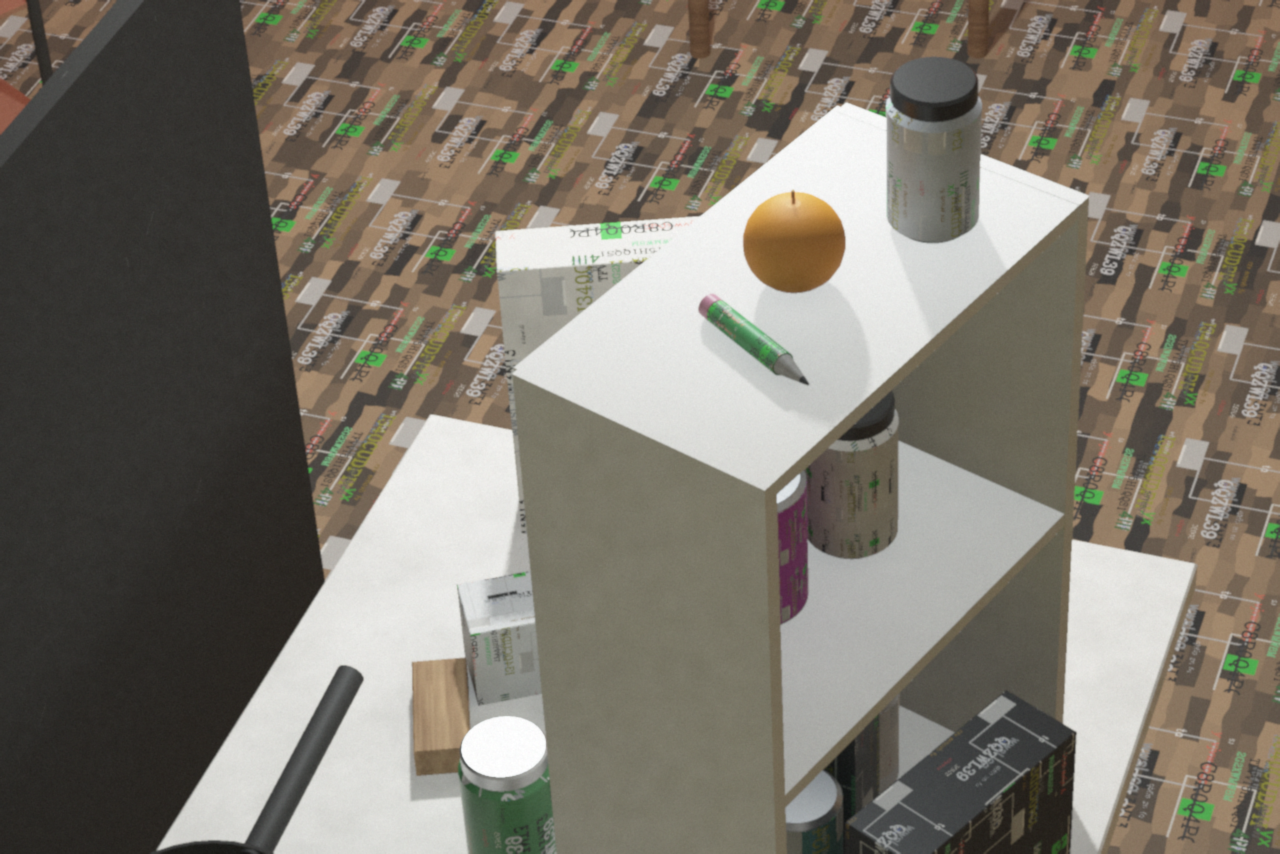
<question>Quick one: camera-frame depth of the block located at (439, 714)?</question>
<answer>2.54 m</answer>
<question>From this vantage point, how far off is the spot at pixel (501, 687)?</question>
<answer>2.58 m</answer>
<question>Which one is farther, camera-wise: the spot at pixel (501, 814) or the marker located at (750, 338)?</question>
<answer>the spot at pixel (501, 814)</answer>
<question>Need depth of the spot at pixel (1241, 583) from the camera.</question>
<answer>3.62 m</answer>
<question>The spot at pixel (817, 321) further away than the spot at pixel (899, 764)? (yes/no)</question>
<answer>no</answer>
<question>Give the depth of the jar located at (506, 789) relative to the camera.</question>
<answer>2.32 m</answer>
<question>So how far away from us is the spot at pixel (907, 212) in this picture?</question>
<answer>2.09 m</answer>
